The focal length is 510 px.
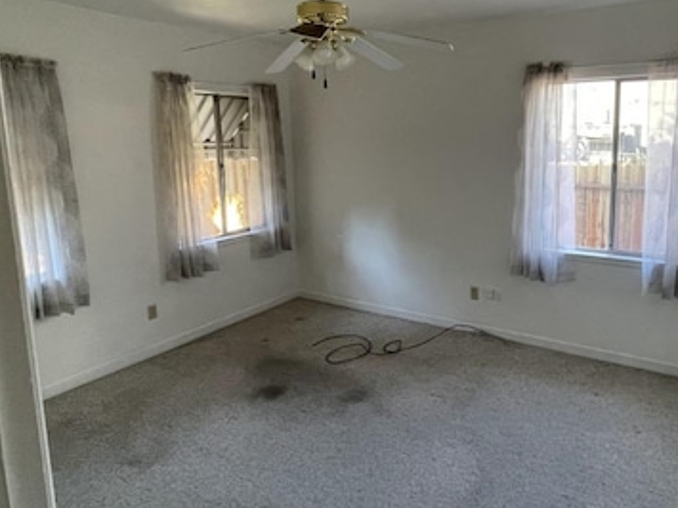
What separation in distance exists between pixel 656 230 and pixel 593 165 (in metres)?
0.60

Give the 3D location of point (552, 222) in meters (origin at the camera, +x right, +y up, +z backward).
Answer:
(1.54, 0.23, -3.42)

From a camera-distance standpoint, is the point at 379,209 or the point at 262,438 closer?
the point at 262,438

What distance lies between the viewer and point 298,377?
144 inches

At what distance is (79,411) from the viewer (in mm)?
3431

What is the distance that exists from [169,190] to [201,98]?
0.83 meters

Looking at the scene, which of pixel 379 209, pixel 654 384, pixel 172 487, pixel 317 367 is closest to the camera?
pixel 172 487

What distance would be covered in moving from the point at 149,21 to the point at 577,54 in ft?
9.87

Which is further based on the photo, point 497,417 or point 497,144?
point 497,144

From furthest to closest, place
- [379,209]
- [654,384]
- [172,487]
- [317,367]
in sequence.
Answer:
1. [379,209]
2. [317,367]
3. [654,384]
4. [172,487]

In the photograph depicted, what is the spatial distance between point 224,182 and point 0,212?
4145 millimetres

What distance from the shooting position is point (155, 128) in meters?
3.85

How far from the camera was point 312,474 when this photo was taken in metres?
2.62

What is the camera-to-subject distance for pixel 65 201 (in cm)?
347

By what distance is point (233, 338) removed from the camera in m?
4.37

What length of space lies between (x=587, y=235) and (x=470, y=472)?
1877 millimetres

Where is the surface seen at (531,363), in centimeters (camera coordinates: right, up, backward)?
(140, -77, -354)

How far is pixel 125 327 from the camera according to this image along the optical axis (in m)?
3.98

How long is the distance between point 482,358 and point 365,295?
1.42 metres

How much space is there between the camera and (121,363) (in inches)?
157

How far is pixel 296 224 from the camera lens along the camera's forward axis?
512 cm

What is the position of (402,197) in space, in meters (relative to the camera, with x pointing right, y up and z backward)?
(0.58, 0.50, -4.31)

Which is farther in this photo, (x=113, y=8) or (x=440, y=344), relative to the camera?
(x=440, y=344)
